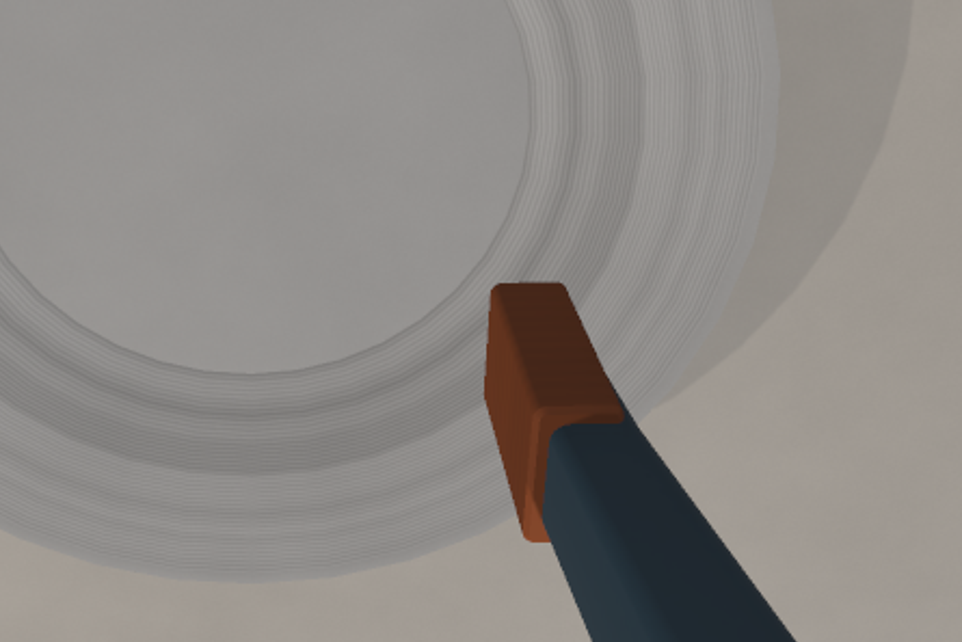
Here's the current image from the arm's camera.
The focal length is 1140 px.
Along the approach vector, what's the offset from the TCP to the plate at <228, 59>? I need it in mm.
121mm
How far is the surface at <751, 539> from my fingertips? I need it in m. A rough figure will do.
0.22m
